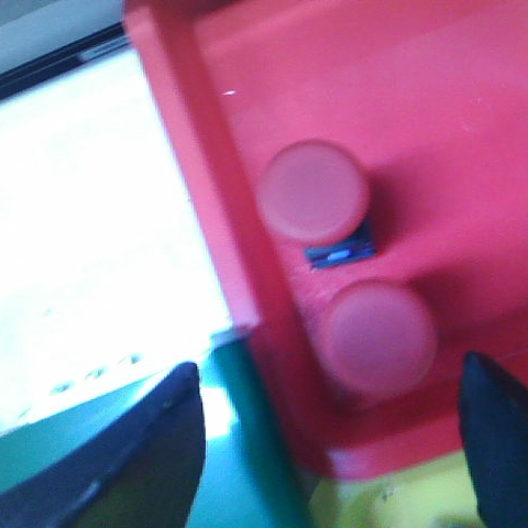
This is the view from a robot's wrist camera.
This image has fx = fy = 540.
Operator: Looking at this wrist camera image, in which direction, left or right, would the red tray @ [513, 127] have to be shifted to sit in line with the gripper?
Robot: Left.
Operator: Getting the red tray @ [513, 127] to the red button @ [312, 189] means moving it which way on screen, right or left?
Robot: Left.
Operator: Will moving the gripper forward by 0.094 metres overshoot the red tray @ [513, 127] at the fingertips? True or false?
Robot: False.
